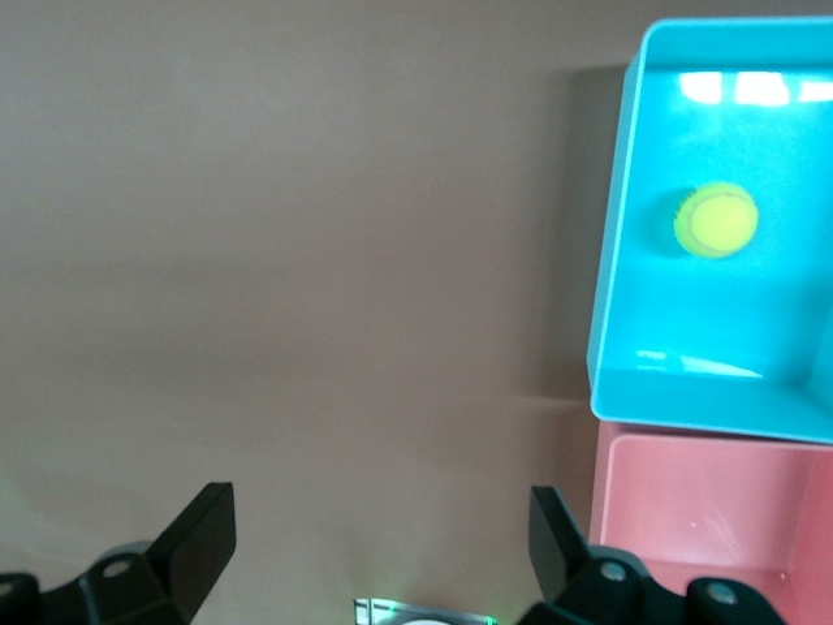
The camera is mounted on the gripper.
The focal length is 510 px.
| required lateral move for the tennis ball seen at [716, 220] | Right. |
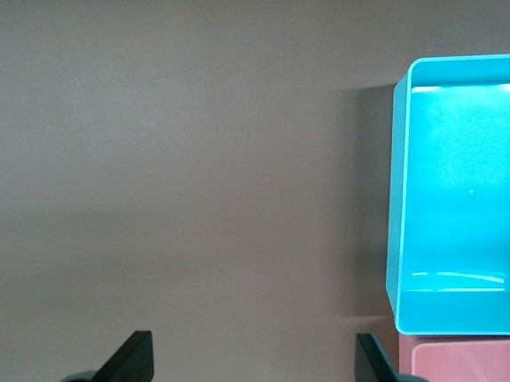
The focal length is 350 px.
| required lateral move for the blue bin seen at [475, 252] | Right. |
